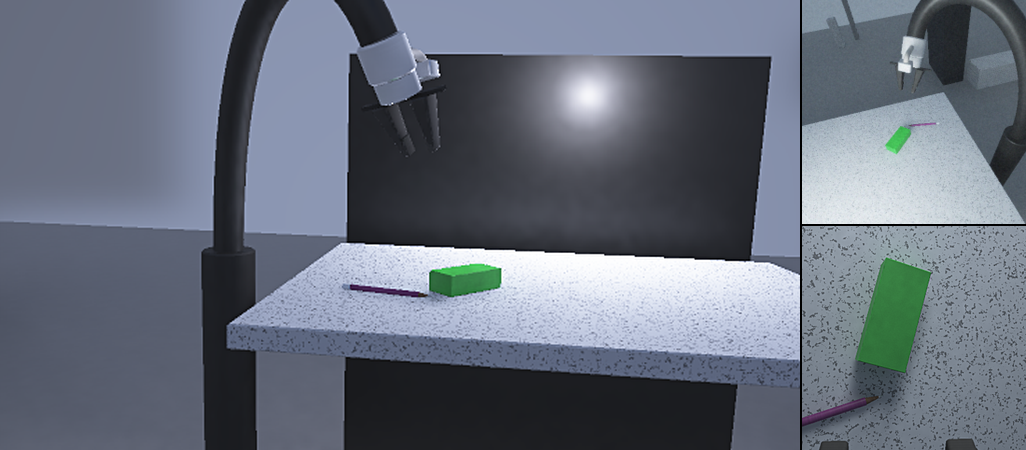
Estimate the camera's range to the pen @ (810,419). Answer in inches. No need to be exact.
11 in.
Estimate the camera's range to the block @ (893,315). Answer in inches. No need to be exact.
11 in.
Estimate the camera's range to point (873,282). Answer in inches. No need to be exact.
12 in.
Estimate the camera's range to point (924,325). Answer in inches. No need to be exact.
12 in.
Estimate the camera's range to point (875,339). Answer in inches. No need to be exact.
11 in.
